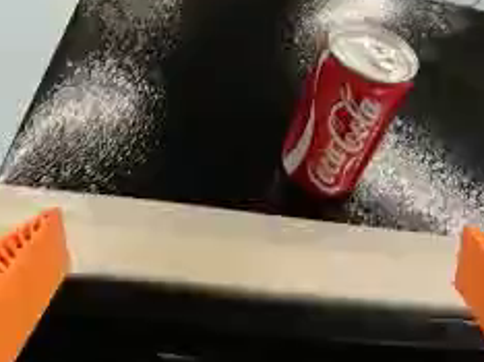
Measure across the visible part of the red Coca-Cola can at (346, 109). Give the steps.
True size ≈ 5.6 cm
Endpoints: (305, 89), (385, 129)
Size in the image = sqrt((385 - 305)^2 + (129 - 89)^2) = 89 px
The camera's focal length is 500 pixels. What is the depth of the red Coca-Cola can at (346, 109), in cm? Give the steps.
Depth = focal length * true size / size in the image = 500 * 5.6 / 89 = 31.5 cm
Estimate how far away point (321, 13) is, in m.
0.53
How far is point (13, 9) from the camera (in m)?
1.60
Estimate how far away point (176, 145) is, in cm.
35.6
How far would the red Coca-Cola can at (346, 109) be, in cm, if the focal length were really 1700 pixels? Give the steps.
Depth = focal length * true size / size in the image = 1700 * 5.6 / 89 = 107.0 cm
